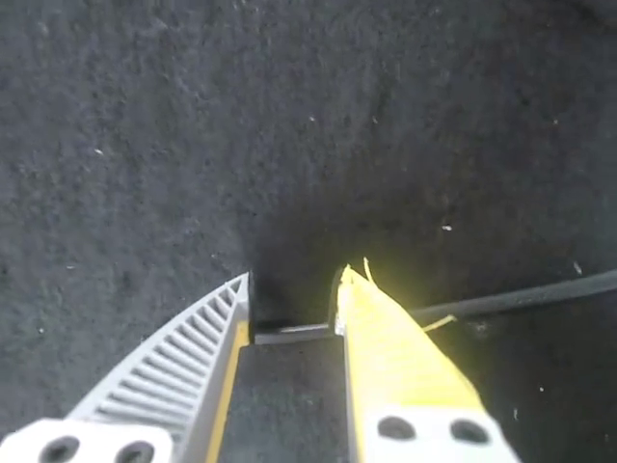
### camera to the spot at (463, 336) distance pls
No need to be exact. Say it as you would aloud.
twelve centimetres

### How far is the spot at (368, 356) from where the picture was taken? No need to be exact. Say it as you would aloud.
nine centimetres

### Would the spot at (219, 340) be more than 5 centimetres from the camera in this shot? Answer yes or no.
yes

### Where along the depth axis is the spot at (365, 155), counting from the camera? No need to be exact. Say it as you would aloud.
eleven centimetres

### what is distance of the spot at (191, 122) to the camera
No need to be exact. Say it as you would aloud.
eleven centimetres

